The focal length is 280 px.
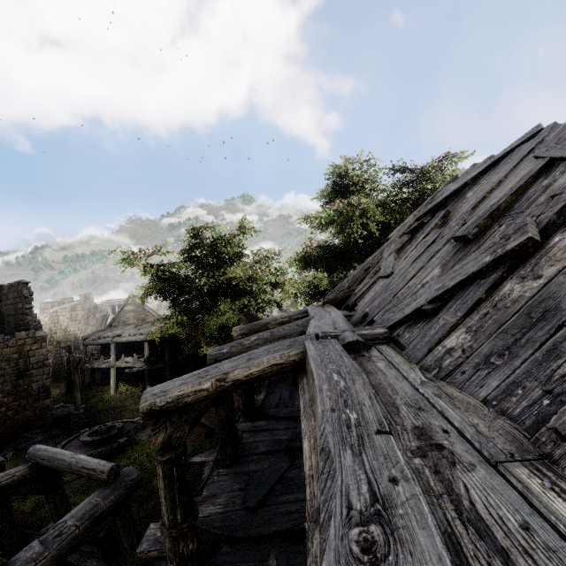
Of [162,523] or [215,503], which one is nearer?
[162,523]

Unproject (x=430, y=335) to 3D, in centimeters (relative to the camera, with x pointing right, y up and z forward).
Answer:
(142, -51, 274)

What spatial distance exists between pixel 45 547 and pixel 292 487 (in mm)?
4615

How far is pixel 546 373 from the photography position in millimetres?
1562

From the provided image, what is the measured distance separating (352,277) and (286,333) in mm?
3093

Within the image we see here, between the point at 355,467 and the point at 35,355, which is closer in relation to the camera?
the point at 355,467

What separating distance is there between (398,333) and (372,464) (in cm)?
235

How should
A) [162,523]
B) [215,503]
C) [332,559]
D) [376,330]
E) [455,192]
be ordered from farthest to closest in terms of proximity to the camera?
[455,192] → [215,503] → [162,523] → [376,330] → [332,559]

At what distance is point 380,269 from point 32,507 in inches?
592

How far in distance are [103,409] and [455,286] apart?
2581 centimetres

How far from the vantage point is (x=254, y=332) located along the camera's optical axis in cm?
818

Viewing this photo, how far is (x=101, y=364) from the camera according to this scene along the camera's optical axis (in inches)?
1028

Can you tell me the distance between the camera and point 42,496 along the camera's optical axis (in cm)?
1113

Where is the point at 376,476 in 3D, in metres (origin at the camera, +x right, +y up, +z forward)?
(0.39, -0.82, 1.20)

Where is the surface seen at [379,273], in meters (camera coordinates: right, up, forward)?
(2.03, 0.20, 5.95)

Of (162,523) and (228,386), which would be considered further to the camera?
(162,523)

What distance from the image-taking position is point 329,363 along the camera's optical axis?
261 cm

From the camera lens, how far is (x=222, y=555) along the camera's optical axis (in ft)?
13.8

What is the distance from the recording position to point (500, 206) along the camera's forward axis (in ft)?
11.6

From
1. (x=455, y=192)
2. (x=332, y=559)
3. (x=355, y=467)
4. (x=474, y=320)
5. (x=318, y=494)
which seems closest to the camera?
(x=332, y=559)

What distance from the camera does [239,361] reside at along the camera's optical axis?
149 inches

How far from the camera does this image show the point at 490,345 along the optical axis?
2053 millimetres

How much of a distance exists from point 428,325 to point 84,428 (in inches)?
890
